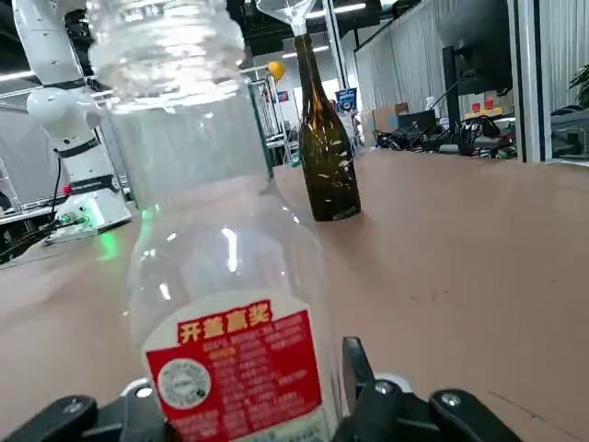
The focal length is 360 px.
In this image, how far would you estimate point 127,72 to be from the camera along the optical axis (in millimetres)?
80

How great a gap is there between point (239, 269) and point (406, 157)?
3.648 ft

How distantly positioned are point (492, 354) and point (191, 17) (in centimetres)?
24.0

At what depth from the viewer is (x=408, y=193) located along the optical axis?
0.66m

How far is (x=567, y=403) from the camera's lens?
178 mm

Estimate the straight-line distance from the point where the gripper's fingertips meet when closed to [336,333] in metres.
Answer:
0.14

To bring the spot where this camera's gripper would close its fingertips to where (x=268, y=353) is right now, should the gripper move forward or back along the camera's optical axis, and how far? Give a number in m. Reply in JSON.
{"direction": "back", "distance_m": 0.075}

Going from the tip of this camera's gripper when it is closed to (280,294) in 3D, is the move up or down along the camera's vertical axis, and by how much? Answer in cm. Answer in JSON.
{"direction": "up", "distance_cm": 3.8}

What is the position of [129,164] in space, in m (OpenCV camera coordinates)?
(-0.039, -0.014, 0.084)

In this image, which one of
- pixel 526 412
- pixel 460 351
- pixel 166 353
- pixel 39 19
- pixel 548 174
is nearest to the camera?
pixel 166 353

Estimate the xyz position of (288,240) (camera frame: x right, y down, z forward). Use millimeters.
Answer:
(-2, 5, 90)

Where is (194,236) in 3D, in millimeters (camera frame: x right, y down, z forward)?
(-23, 3, 83)

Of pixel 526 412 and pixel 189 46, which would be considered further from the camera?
pixel 526 412

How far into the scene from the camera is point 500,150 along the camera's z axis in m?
0.81

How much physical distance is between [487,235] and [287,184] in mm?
727

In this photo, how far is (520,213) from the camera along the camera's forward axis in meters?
0.44

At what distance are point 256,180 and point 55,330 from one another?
1.424ft

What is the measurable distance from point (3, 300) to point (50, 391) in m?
0.39

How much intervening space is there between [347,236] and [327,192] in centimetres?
10.7

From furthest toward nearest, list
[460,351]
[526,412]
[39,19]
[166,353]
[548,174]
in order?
[39,19]
[548,174]
[460,351]
[526,412]
[166,353]

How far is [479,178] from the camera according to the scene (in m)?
0.65

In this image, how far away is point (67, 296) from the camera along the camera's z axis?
517mm

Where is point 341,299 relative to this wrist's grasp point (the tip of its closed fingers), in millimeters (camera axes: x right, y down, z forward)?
(51, 17, 176)

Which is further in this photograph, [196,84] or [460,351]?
[460,351]

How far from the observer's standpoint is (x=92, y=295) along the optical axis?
1.642ft

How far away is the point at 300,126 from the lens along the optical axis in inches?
23.45
